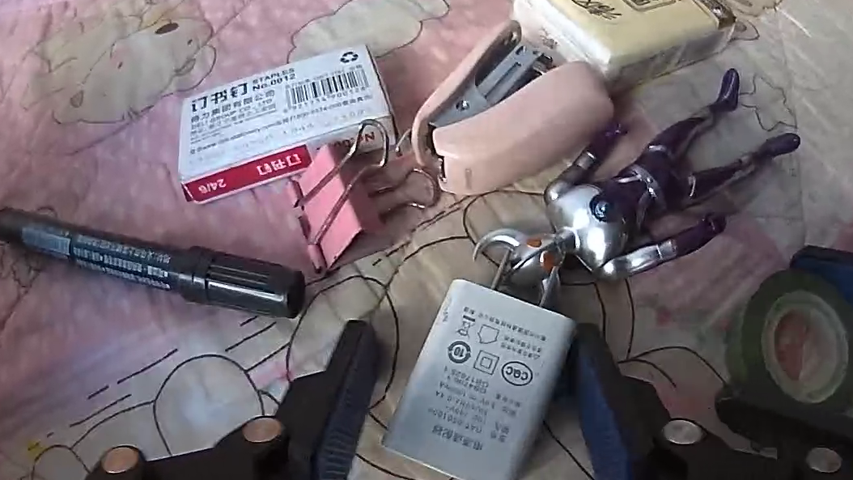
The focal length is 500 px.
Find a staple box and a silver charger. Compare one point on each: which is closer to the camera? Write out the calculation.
Staple box: pixel (284, 123), depth: about 14.2 cm
Silver charger: pixel (483, 390), depth: about 10.2 cm
Compare the depths: 10.2 < 14.2
Closer: silver charger
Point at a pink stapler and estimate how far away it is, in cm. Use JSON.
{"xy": [516, 132], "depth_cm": 13.7}
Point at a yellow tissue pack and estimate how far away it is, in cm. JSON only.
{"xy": [625, 18], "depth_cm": 15.9}
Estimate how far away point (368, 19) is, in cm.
19.3
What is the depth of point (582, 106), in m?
0.142
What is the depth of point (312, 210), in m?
0.139
